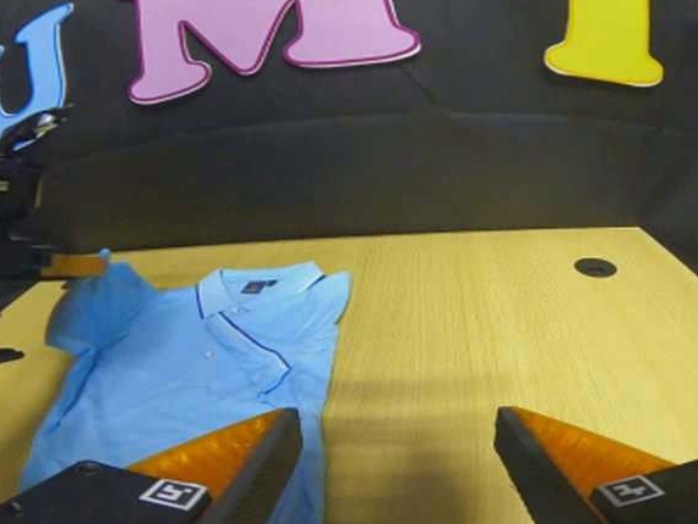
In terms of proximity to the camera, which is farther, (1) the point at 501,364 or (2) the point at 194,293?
(2) the point at 194,293

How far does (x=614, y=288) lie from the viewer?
394 mm

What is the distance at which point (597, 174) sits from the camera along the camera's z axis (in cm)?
47.0

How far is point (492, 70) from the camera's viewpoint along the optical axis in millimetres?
396

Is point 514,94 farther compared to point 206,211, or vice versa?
point 206,211

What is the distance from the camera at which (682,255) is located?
0.504 metres

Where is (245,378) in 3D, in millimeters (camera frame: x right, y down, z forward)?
(-104, 129, 359)

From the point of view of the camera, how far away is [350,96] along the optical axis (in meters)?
0.448

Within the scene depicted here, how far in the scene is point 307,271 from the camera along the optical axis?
1.717 ft

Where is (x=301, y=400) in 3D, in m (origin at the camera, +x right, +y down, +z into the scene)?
(-0.043, 0.134, 0.313)

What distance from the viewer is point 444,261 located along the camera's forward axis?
1.700 feet

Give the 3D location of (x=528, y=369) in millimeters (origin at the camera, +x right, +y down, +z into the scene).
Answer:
(160, 112, 313)

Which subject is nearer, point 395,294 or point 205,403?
point 205,403

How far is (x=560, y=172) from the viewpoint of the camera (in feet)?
1.573

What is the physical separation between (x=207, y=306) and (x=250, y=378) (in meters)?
0.164

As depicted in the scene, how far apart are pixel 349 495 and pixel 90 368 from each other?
1.154ft

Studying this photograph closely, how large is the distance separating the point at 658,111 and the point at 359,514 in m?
0.631

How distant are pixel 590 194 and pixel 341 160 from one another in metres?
0.375

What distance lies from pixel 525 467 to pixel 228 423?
27.9cm

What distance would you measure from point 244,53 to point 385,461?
0.519 m

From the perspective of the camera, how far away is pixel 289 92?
451mm
